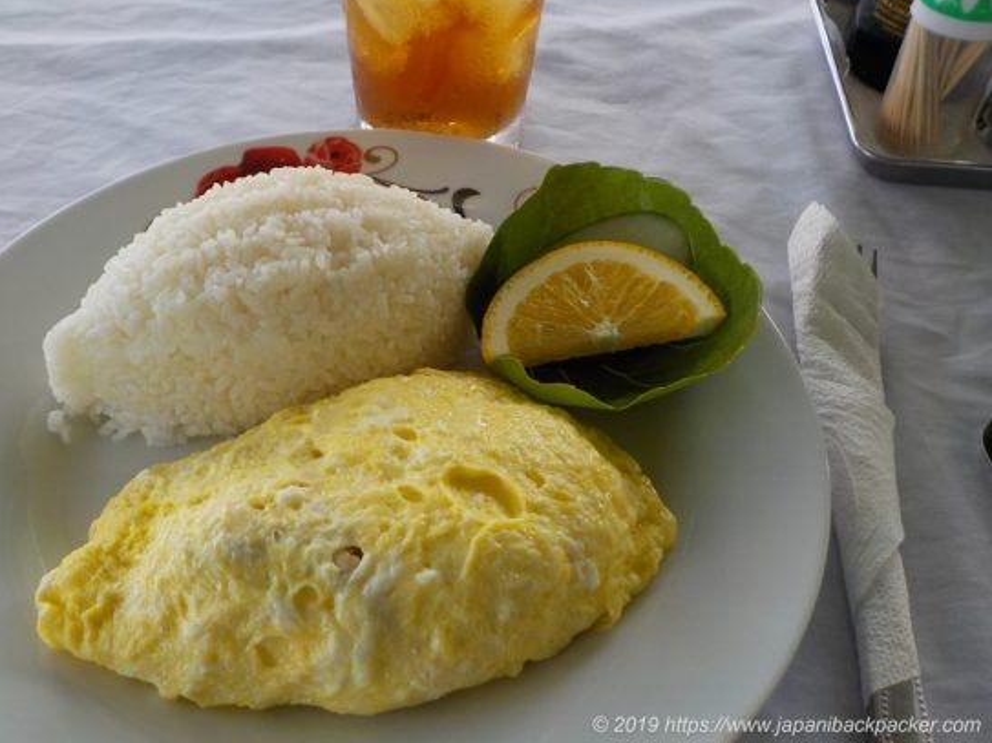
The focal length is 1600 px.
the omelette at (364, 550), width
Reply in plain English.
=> The omelette at (364, 550) is roughly 8.0 centimetres across.
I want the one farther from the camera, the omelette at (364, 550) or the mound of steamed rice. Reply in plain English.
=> In terms of distance to the camera, between the omelette at (364, 550) and the mound of steamed rice the larger belongs to the mound of steamed rice.
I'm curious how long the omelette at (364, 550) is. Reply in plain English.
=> The overall length of the omelette at (364, 550) works out to 15.8 centimetres.
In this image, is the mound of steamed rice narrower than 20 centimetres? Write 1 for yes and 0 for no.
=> 1
